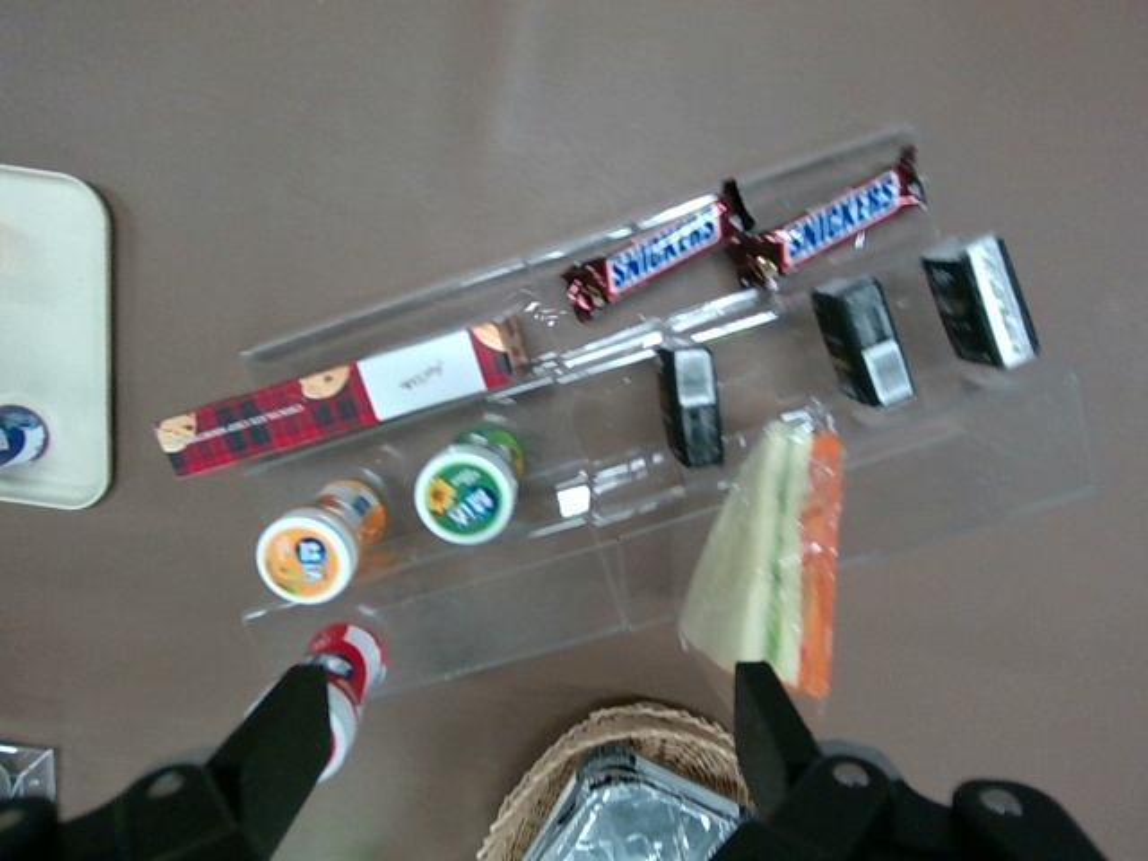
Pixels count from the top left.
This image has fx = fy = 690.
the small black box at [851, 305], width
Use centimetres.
~4.0 centimetres

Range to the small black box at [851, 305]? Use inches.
~15.3 inches

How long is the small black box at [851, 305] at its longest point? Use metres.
~0.078 metres

